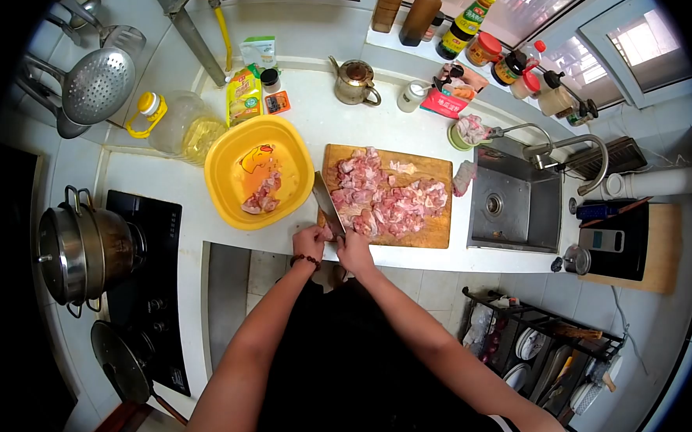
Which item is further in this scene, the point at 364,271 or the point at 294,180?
the point at 294,180

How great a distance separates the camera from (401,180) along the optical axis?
673 mm

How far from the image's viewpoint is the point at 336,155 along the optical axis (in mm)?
656

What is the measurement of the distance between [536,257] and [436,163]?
596mm

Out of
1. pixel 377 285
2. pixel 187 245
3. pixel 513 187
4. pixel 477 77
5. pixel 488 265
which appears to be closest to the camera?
pixel 377 285

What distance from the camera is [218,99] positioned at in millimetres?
636

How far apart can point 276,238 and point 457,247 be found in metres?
0.564

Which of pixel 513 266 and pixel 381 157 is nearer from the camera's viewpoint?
pixel 381 157

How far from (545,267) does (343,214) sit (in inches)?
34.84

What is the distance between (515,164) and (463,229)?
525 mm

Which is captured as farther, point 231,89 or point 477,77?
point 231,89

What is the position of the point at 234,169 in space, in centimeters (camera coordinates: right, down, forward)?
(-32.7, -13.6, 64.0)

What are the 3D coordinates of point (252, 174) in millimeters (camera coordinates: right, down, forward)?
(-270, -120, 650)

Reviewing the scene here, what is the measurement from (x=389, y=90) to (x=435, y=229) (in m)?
0.464

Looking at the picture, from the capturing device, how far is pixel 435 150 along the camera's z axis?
2.351 feet

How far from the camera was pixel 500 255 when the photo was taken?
72.6 cm

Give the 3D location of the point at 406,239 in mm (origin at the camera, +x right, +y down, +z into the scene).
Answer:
(171, 67, 671)

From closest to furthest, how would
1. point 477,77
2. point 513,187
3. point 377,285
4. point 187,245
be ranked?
point 377,285 < point 477,77 < point 187,245 < point 513,187

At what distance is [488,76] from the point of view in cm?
57.0

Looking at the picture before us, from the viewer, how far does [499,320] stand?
116.2 cm

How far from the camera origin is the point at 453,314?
1.527 m

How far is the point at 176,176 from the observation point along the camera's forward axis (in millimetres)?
629

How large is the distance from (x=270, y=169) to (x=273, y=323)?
429mm
